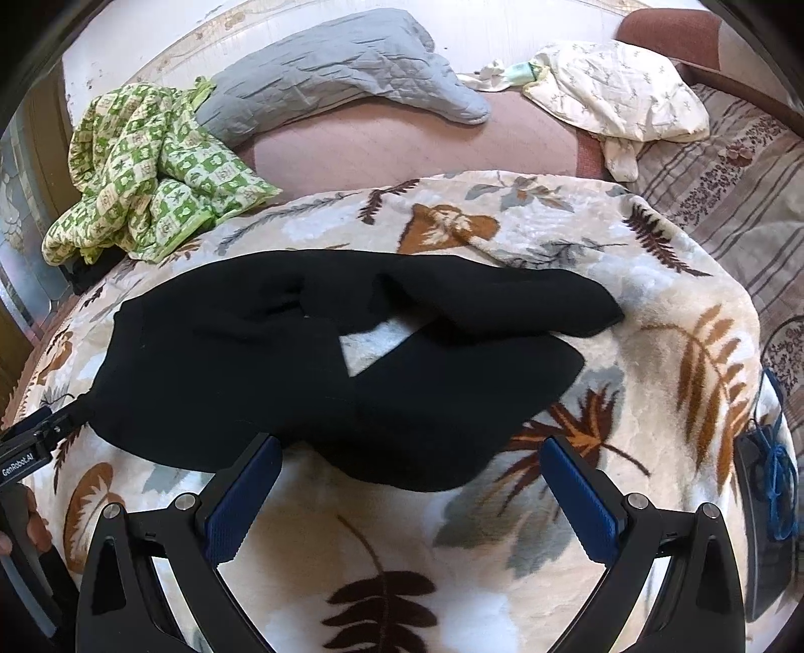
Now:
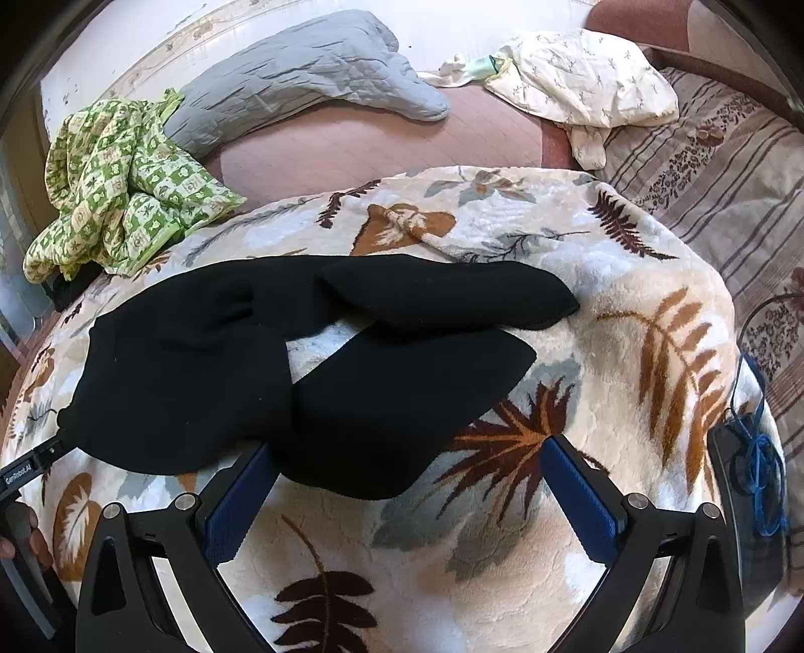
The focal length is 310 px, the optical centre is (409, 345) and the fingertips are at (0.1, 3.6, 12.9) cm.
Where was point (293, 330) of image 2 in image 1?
[347, 326]
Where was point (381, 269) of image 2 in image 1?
[447, 270]
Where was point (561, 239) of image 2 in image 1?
[602, 250]
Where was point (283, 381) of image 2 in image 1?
[339, 376]
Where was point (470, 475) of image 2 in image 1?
[528, 474]
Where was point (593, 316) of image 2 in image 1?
[638, 326]
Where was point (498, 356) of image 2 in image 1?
[550, 361]
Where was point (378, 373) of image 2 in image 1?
[439, 373]
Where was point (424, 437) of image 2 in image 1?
[483, 436]
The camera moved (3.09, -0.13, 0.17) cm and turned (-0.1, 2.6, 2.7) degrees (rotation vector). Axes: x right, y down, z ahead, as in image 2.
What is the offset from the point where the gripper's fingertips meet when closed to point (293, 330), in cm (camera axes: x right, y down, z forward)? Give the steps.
In image 1: (347, 326)
Lens distortion: too large to triangulate
Depth by eye ≈ 23.5 cm
Right of the camera ≈ -9.3 cm
Down from the camera ≈ -1.2 cm
Offset = (right, down, depth) - fingertips = (-9.3, -1.2, 23.5) - (0.1, 3.6, 12.9) = (-9.4, -4.8, 10.6) cm
Is that point where the fingertips would close? no
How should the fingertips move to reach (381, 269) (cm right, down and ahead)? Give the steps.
In image 1: (447, 270)
Lens distortion: small
Without the rotation = (447, 270) rotated by (0.1, -2.6, -2.7) degrees = (429, 268)
Shift in x = 429 - 381 = 48 px
Pixels from centre = 429 - 409 = 20 px
Depth = (focal length * move right - pixels from centre * move ahead) / shift = (310 * 3.09 - 20 * 0.17) / 48 = (957.9 - 3.4) / 48 = 954.5 / 48 = 19.9 cm
Right of the camera = (x - centre x) * depth / focal length = (381 - 409) * 19.9 / 310 = -1.8 cm
Down from the camera = (y - centre y) * depth / focal length = (269 - 345) * 19.9 / 310 = -4.9 cm
Offset = (right, down, depth) - fingertips = (-1.8, -4.9, 19.9) - (0.1, 3.6, 12.9) = (-1.9, -8.5, 7.0) cm
Is that point where the fingertips would close? no
